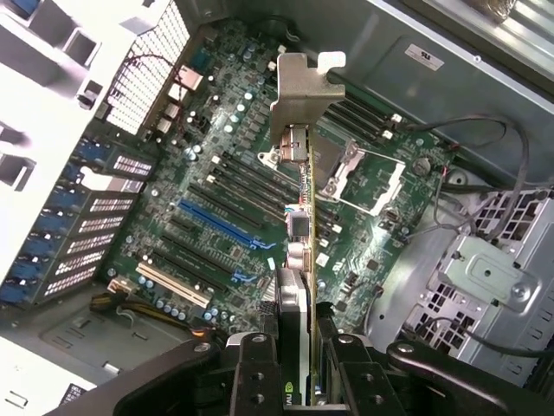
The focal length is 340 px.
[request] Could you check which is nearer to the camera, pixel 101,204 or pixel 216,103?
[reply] Pixel 101,204
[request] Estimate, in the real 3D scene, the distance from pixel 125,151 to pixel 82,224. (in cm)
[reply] 7cm
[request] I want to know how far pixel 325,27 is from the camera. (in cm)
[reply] 31cm
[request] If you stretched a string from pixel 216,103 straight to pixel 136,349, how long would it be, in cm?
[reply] 26cm
